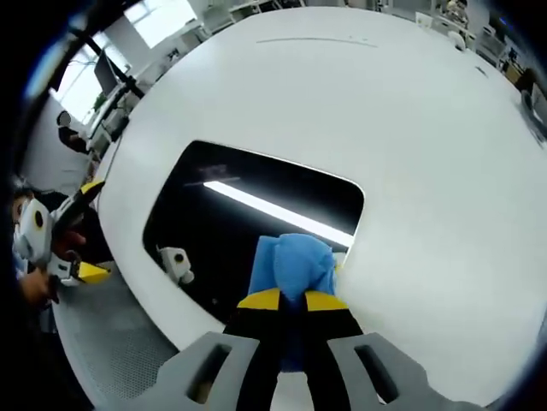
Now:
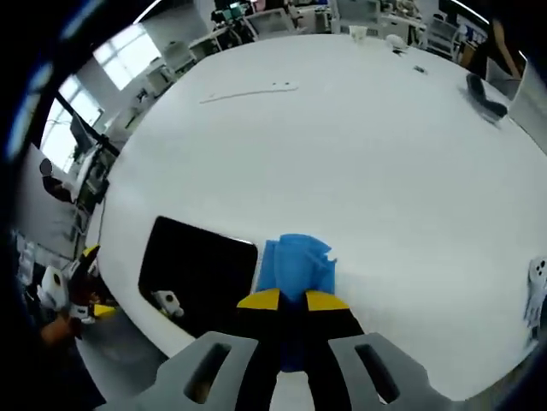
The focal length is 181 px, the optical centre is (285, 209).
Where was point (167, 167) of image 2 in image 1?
[211, 94]
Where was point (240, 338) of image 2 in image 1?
on the gripper
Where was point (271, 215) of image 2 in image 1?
[372, 154]
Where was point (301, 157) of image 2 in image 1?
[398, 104]
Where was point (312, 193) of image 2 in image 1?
[418, 143]
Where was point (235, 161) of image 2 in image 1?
[314, 90]
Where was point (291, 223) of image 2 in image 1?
[398, 170]
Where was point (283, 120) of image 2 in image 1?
[368, 66]
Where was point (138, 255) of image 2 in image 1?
[150, 195]
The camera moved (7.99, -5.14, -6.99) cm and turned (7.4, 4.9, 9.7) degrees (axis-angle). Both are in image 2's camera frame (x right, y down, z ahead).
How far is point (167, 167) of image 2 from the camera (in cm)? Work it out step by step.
In image 1: (211, 94)
Lens distortion: too large to triangulate
Depth ≈ 33.4 cm
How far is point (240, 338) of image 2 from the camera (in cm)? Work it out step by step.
In image 1: it moves with the camera, so can't triangulate
Depth ≈ 5.5 cm
